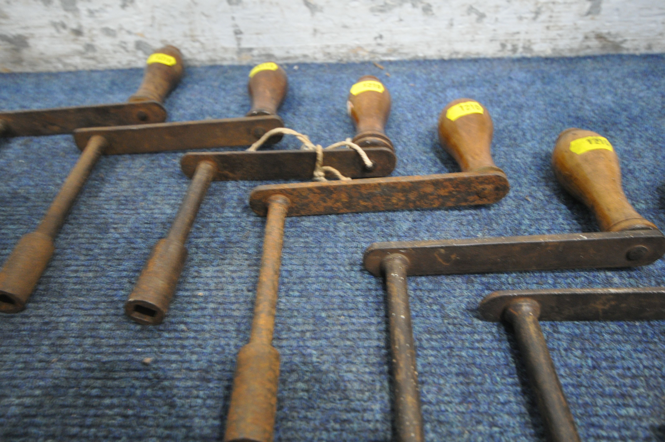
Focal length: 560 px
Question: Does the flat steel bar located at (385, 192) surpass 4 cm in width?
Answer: No.

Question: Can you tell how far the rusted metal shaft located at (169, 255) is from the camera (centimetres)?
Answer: Approx. 37.9 cm.

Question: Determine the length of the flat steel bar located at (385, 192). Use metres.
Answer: Approx. 0.193 m.

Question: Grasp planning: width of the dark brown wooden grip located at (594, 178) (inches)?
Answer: Approx. 1.6 in.

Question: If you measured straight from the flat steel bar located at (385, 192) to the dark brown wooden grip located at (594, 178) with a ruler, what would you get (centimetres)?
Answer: Approx. 15.0 cm.

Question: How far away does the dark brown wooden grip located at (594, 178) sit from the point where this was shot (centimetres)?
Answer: Approx. 40.4 cm.

